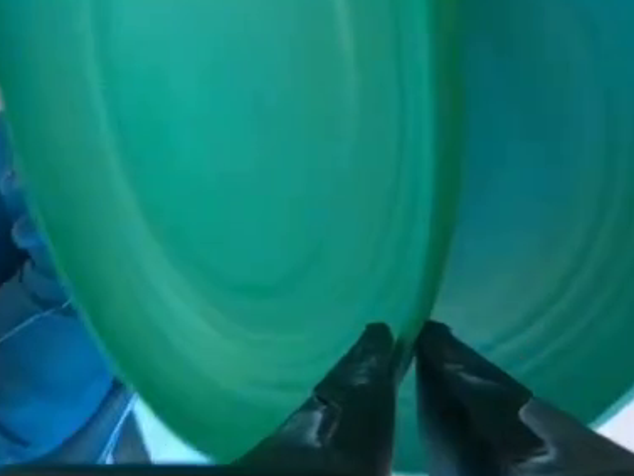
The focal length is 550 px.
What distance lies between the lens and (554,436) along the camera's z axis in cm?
5.9

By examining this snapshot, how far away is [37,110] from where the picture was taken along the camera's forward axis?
21.9 centimetres

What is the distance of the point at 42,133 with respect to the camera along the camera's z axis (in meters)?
0.220

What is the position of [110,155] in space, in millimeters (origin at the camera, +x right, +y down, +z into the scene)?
(-81, -32, 221)

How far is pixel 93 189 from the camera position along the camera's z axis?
223 millimetres

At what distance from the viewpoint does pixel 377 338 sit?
93 mm

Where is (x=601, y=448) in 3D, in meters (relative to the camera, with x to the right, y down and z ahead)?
(0.032, 0.023, 0.057)

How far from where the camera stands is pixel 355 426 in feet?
0.207

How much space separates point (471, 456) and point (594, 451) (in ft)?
0.056

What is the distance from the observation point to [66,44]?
214mm

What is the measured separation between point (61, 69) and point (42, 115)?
0.019 metres

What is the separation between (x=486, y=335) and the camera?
0.211 m

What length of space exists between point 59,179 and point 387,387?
0.622ft

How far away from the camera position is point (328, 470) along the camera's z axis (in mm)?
34

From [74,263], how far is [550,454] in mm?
205

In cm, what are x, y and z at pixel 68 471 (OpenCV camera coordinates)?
(-1.6, 1.5, 3.5)

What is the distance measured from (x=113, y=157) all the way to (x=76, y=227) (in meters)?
0.032
